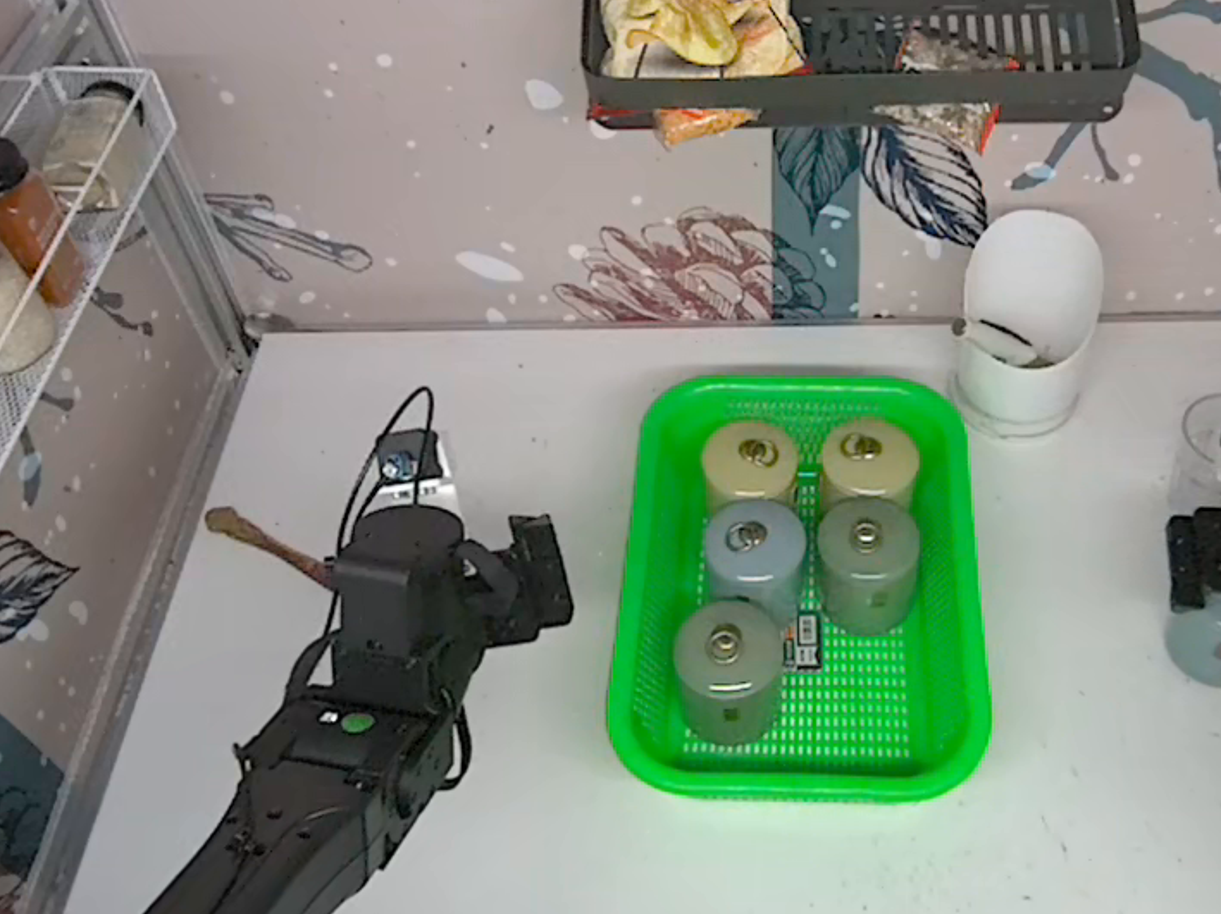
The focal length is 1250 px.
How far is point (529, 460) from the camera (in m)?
1.146
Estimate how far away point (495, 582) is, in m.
0.662
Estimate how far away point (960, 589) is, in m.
0.924
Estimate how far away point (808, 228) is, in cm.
121.0
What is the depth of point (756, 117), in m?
0.912
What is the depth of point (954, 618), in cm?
91.1
